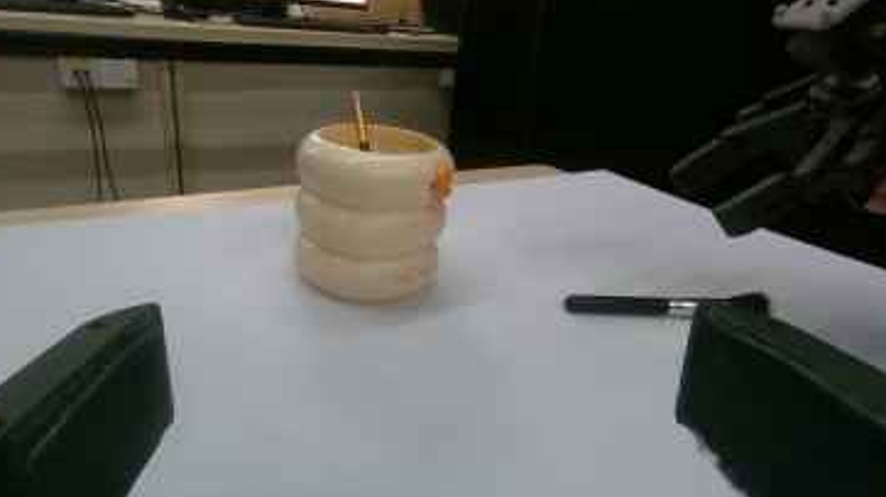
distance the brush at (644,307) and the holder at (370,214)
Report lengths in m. about 0.206 m
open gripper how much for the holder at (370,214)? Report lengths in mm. about 96 mm
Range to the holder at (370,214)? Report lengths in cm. about 32.1 cm
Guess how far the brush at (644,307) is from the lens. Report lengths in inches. about 14.5 in
